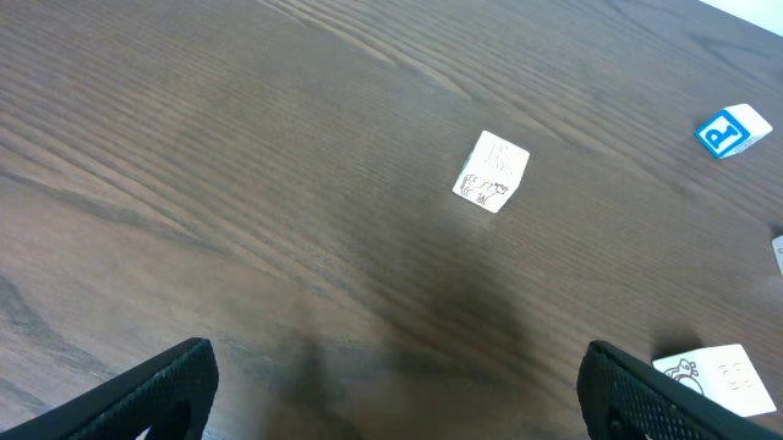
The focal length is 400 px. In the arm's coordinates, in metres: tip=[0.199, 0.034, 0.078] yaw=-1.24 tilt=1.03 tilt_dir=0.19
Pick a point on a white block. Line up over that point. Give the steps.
White block: at (491, 176)
Spot straight below the gripper: (345, 406)
Error right in the image ~ 0.068 m
Error up in the image ~ 0.114 m
Image right, in the arm's axes = (cos(yaw), sin(yaw)) = (cos(-1.24), sin(-1.24)) = (0.325, -0.946)
Image up, in the arm's axes = (-sin(yaw), cos(yaw)) = (0.946, 0.325)
Move = error right * image right + error up * image up = 0.068 * (0.325, -0.946) + 0.114 * (0.946, 0.325) = (0.130, -0.027) m
Goal = tip + move = (0.199, 0.034) + (0.130, -0.027) = (0.329, 0.007) m
Distance to move = sqrt(0.130**2 + (-0.027)**2) = 0.133 m
Lined up before moving (within 0.02 m)? 0.133 >= 0.02, so no
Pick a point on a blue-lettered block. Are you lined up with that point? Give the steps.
Blue-lettered block: at (738, 126)
Spot straight below the gripper: (345, 406)
Error right in the image ~ 0.281 m
Error up in the image ~ 0.200 m
Image right, in the arm's axes = (cos(yaw), sin(yaw)) = (cos(-1.24), sin(-1.24)) = (0.325, -0.946)
Image up, in the arm's axes = (-sin(yaw), cos(yaw)) = (0.946, 0.325)
Move = error right * image right + error up * image up = 0.281 * (0.325, -0.946) + 0.200 * (0.946, 0.325) = (0.281, -0.201) m
Goal = tip + move = (0.199, 0.034) + (0.281, -0.201) = (0.480, -0.167) m
Distance to move = sqrt(0.281**2 + (-0.201)**2) = 0.345 m
Lined up (within 0.02 m)? 0.345 >= 0.02, so no
